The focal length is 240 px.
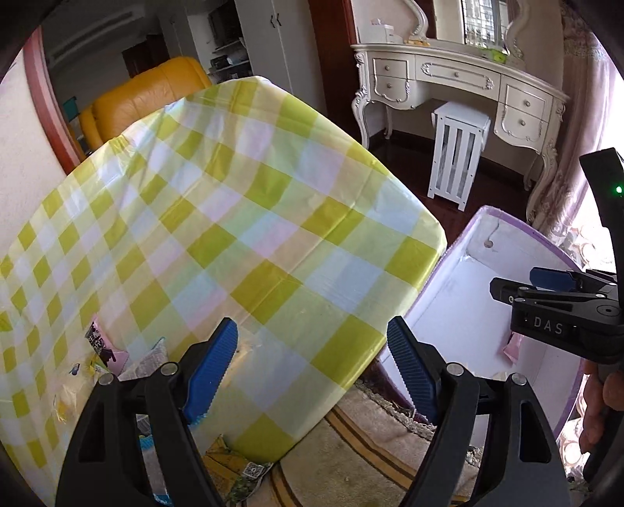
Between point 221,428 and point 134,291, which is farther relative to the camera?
point 134,291

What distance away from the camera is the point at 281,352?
0.193 metres

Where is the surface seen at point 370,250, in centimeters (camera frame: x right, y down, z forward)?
(6.0, -0.9, 24.6)

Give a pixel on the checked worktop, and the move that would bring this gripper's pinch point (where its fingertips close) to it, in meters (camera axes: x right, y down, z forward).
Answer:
[234,218], offset (-0.105, -0.090, 0.179)

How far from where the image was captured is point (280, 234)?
0.917ft

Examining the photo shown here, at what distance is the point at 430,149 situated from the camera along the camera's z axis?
4.915 feet

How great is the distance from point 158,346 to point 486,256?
491 millimetres

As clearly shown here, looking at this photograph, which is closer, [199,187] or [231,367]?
[231,367]

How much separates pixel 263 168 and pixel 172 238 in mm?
167

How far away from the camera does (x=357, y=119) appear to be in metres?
1.283

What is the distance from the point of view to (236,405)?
0.545 feet

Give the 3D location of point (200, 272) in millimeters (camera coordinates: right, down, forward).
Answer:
(-134, 15, 264)

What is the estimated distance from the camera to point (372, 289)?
21.8 cm

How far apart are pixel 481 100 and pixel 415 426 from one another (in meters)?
1.510

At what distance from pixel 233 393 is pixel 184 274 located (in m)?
0.161

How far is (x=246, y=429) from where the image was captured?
152mm

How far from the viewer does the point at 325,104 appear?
1.581 meters

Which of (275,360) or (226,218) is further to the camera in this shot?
(226,218)
